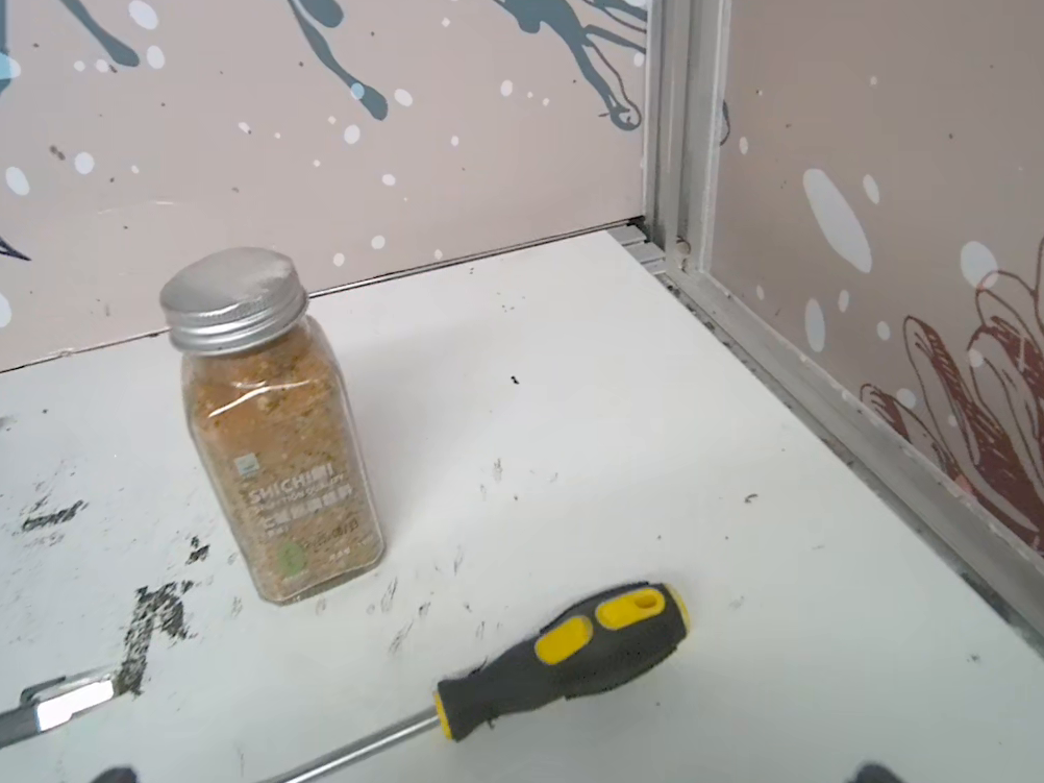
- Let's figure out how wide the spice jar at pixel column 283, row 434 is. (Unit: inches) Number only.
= 2.0
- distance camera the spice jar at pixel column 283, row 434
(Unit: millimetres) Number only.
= 226
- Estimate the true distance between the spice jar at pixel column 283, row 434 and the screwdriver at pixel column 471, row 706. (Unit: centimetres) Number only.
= 9.9
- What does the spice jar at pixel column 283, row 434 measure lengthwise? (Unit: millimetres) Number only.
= 119
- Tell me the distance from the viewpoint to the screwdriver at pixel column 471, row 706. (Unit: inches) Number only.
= 8.4
